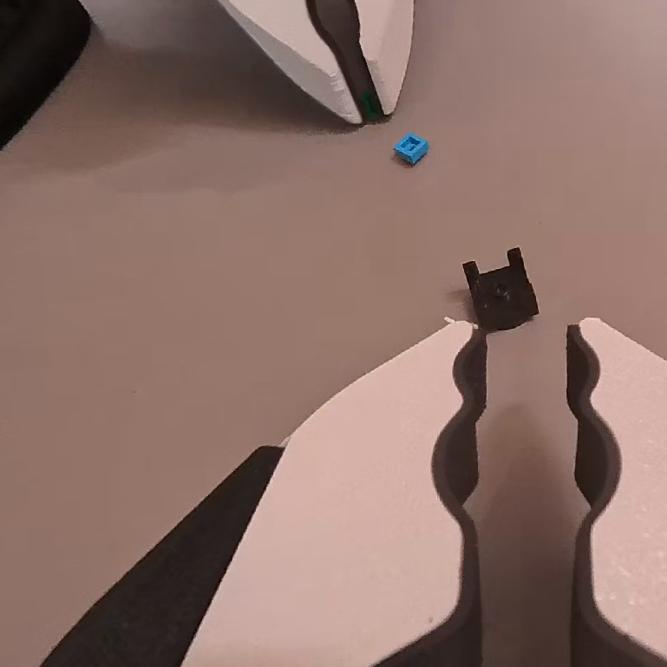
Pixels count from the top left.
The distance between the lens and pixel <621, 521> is 7.5 cm.
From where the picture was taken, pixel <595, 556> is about 7.2 cm away.
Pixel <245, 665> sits 7.0 cm from the camera.
